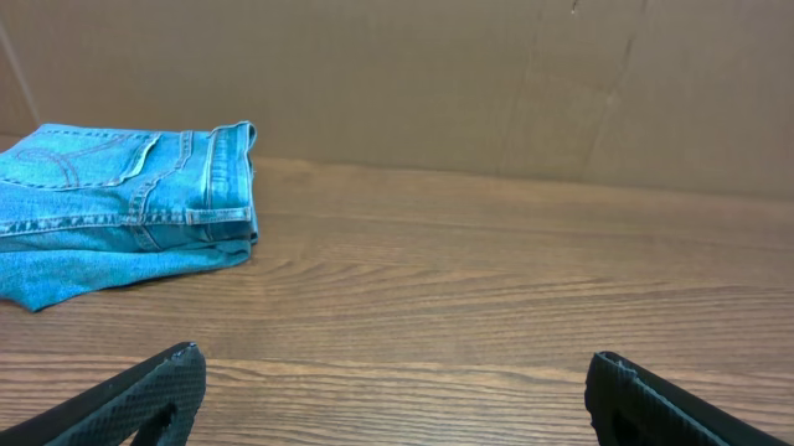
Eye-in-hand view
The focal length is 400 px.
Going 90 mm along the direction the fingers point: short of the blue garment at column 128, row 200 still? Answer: Yes
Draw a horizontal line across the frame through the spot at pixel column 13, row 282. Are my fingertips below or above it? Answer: The fingertips appear below the spot at pixel column 13, row 282 in the frame.
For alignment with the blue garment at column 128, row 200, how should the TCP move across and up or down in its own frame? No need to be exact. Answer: Move 9 in to the left and 2 in down.
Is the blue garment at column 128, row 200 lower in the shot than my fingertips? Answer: No.
